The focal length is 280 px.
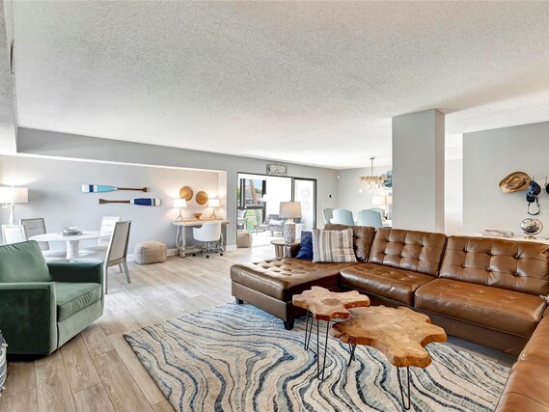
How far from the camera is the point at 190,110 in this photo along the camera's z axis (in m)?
3.30

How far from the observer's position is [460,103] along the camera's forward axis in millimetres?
3274

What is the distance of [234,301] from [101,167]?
3.87 meters

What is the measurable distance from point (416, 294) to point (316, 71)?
82.4 inches

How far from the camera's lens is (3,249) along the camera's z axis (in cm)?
222

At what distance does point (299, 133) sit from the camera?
15.0 feet

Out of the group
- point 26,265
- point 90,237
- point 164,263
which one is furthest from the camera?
point 164,263

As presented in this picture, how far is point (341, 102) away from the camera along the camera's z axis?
10.4 feet

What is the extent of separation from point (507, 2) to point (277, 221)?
714 centimetres

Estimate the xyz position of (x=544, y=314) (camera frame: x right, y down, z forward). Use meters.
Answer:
(1.85, 0.74, 1.99)

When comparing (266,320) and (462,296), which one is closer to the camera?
(462,296)

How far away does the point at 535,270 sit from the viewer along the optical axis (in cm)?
240

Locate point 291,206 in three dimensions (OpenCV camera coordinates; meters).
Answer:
(0.31, 0.02, 5.12)

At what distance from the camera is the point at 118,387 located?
1.75 m

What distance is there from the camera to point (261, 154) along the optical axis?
6.52 m

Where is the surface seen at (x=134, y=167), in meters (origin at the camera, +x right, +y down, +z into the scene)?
(-2.85, -0.78, 5.50)

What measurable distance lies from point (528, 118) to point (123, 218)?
22.2 feet

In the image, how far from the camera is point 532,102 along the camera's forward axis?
3.27 meters

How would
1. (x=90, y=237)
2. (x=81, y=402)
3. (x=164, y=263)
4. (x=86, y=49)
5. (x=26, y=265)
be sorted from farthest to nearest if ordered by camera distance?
(x=164, y=263), (x=90, y=237), (x=26, y=265), (x=86, y=49), (x=81, y=402)

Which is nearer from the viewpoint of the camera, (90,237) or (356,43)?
(356,43)

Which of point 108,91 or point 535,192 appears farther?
point 535,192

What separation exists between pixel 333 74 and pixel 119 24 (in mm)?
1671

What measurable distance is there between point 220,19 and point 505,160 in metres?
4.71
